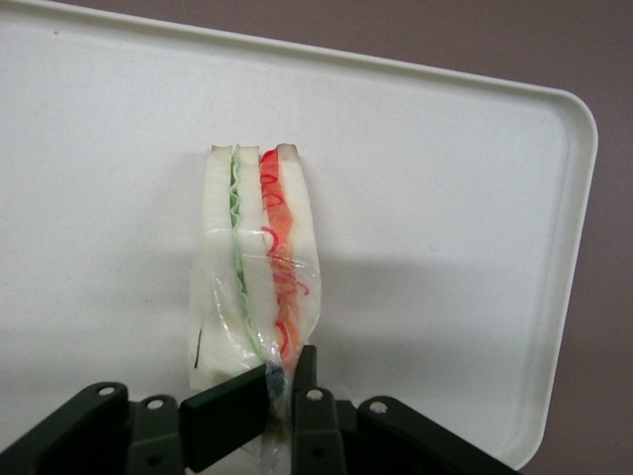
- What's the z-distance of pixel (x=139, y=444) from the camera? In millimeters, please.
- Roughly 94 mm.
- What distance separates pixel (x=446, y=42) from the camera? In millimeters, please.
- I'd estimate 234 mm.
- Which of these is closer to the viewer: pixel (x=216, y=365) or pixel (x=168, y=363)?
- Pretty sure it's pixel (x=216, y=365).
- How far does the camera sit from pixel (x=64, y=118)? In millimeters, please.
- The camera is 206 mm from pixel (x=64, y=118).
- Quick one: depth of pixel (x=241, y=154)? In millimeters, please.
- Looks like 190 mm.
- the camera and pixel (x=258, y=21) less than 310 mm apart? (yes/no)
- yes
